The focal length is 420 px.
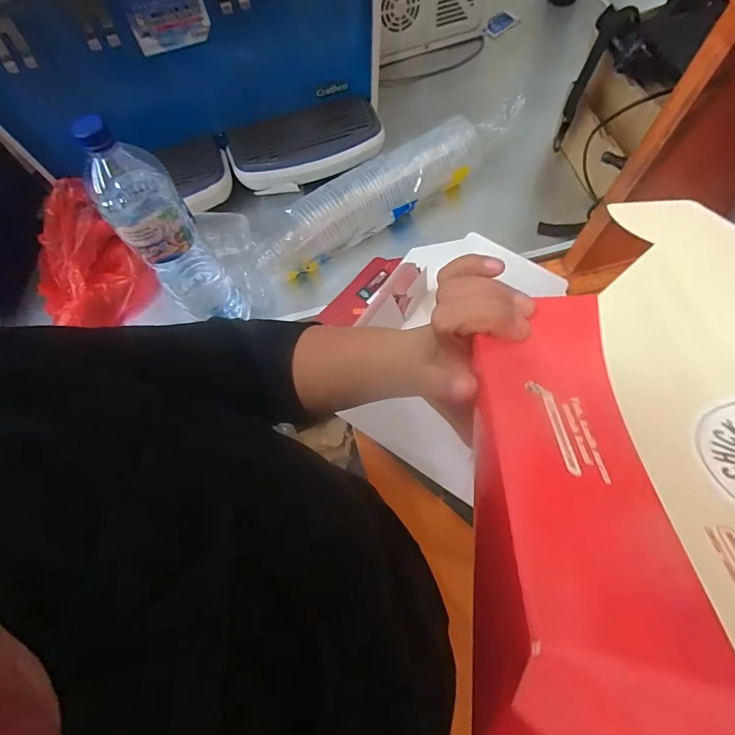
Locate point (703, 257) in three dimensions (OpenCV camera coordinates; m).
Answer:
(0.171, -0.056, 0.214)

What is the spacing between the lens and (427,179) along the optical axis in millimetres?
687

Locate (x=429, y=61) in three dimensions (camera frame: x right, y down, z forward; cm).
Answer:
(13.0, -64.6, 88.7)

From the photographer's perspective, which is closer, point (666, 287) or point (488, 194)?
point (666, 287)

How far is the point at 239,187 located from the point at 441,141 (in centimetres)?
34.4

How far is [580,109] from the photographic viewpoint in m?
0.62

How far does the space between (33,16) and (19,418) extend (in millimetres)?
450

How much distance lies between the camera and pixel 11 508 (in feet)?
1.05

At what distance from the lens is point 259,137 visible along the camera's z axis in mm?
730

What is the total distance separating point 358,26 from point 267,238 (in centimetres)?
32.5

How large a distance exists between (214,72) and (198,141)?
121 mm

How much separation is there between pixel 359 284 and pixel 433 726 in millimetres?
530

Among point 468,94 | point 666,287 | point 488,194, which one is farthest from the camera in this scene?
point 468,94

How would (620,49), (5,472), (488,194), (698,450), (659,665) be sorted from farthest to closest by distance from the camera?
(488,194), (620,49), (5,472), (698,450), (659,665)

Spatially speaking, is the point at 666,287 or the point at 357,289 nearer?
the point at 666,287

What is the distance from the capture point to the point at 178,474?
1.253 ft

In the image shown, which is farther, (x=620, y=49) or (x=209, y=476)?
(x=620, y=49)

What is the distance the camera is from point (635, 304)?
20.8 cm

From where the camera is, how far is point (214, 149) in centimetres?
72.9

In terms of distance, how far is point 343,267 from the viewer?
704 mm

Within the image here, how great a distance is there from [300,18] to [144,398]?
546 mm

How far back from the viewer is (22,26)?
0.46 meters

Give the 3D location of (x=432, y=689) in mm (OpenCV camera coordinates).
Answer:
(57, 280, 365)
